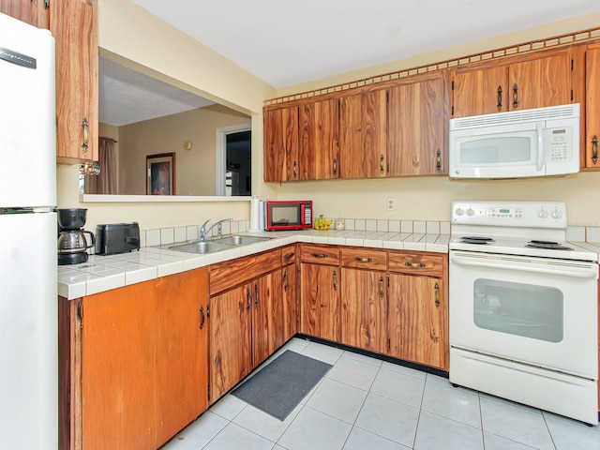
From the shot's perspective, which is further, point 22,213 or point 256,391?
point 256,391

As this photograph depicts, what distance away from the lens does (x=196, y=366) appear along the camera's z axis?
1544mm

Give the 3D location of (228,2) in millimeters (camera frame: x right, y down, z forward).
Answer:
(-441, -1368, 1800)

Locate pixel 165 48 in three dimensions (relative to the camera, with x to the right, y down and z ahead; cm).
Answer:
(-91, -120, 199)

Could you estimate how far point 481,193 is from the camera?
2.31 metres

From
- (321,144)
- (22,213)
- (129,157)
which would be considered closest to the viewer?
(22,213)

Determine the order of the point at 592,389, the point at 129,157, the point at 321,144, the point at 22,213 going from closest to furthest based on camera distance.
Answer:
the point at 22,213, the point at 592,389, the point at 321,144, the point at 129,157

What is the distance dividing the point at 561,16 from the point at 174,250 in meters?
2.96

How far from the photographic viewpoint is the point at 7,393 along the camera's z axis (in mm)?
871

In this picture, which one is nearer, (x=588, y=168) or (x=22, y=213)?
(x=22, y=213)

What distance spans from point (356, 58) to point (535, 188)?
1.74 m

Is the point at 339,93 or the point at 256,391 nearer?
the point at 256,391

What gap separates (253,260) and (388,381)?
1229 mm

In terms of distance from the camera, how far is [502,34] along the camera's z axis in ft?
7.07

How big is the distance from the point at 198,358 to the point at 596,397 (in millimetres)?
2128

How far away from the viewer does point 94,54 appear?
1.35 metres

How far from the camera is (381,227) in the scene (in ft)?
8.92

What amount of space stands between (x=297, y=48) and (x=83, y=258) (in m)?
2.10

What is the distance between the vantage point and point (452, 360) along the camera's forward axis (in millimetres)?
1920

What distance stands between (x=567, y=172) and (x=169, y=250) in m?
2.46

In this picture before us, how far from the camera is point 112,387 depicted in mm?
1183

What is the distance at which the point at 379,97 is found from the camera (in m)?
2.40

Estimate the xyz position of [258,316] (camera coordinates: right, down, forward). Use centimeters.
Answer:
(-29, 64, 204)
